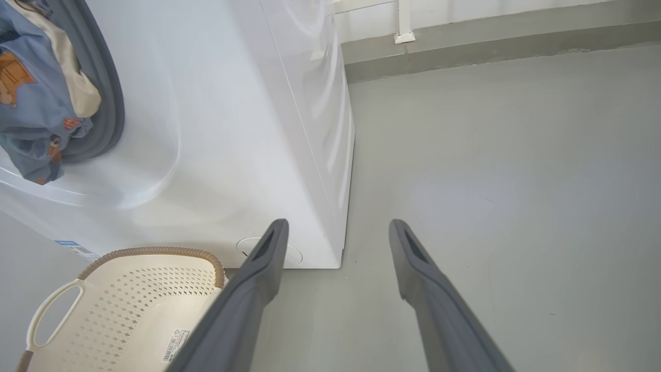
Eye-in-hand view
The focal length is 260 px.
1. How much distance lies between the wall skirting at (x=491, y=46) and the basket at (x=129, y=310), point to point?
Approximately 116.0 cm
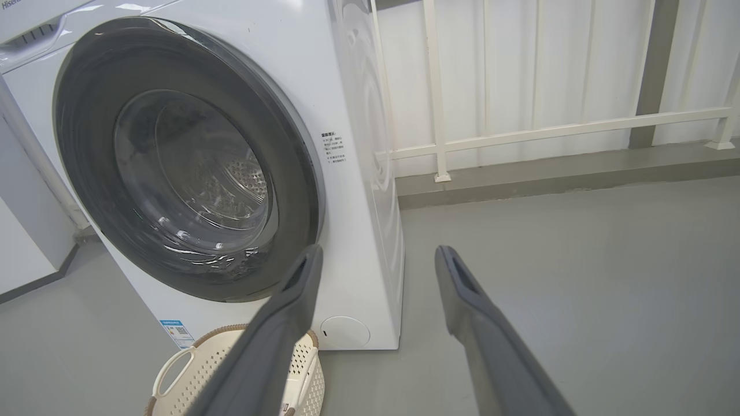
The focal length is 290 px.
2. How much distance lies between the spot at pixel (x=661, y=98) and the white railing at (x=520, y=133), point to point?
Approximately 50.9 cm
